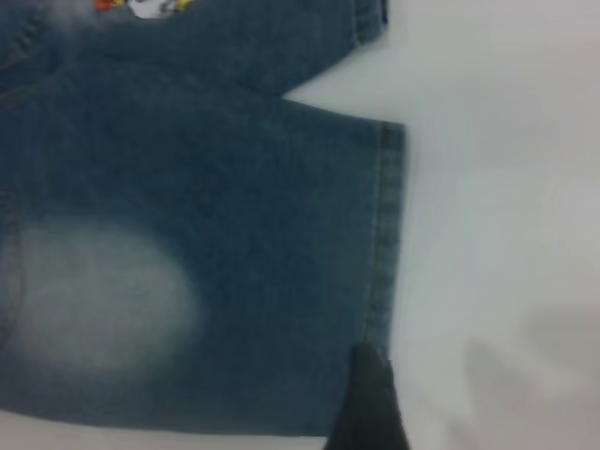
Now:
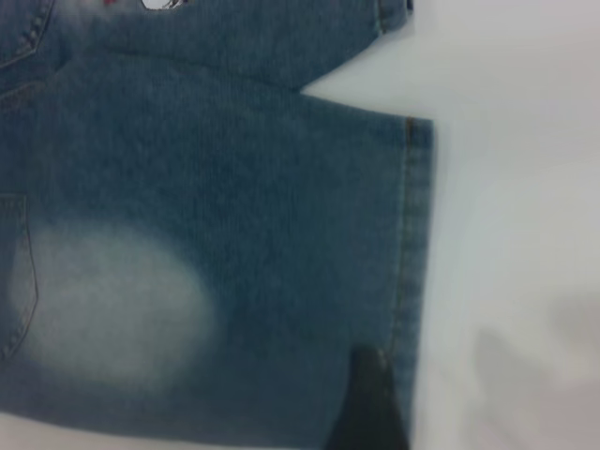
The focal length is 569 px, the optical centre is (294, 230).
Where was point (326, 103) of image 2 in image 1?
[306, 108]
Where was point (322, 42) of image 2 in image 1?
[302, 51]
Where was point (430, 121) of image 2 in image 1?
[403, 125]
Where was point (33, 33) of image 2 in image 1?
[26, 39]
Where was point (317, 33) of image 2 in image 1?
[298, 42]
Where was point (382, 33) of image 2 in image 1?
[359, 44]
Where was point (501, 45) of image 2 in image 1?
[468, 56]
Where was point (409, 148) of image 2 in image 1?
[382, 150]
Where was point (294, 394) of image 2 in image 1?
[272, 383]
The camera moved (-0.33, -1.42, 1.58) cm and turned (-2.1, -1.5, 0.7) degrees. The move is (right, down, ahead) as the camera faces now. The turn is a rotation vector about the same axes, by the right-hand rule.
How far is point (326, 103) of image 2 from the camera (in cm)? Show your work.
Match in image 1: (306, 108)
Lens distortion: small
Without the rotation = (306, 108) rotated by (2.1, 1.5, -0.7) degrees = (319, 86)
Shift in y = 86 - 103 = -17 px
Pixels from centre = 86 - 230 = -144 px
Depth = (focal length * move down - pixels from centre * move ahead) / shift = (569 * (-1.42) - (-144) * 1.58) / (-17) = (-807.98 - (-227.52)) / (-17) = -580.46 / (-17) = 34.1 cm
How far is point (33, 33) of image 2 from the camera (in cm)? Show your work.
Match in image 1: (26, 39)
Lens distortion: small
Without the rotation = (26, 39) rotated by (2.1, 1.5, -0.7) degrees = (38, 21)
Shift in y = 21 - 33 = -12 px
Pixels from centre = 21 - 230 = -209 px
Depth = (focal length * move down - pixels from centre * move ahead) / shift = (569 * (-1.42) - (-209) * 1.58) / (-12) = (-807.98 - (-330.22)) / (-12) = -477.76 / (-12) = 39.8 cm
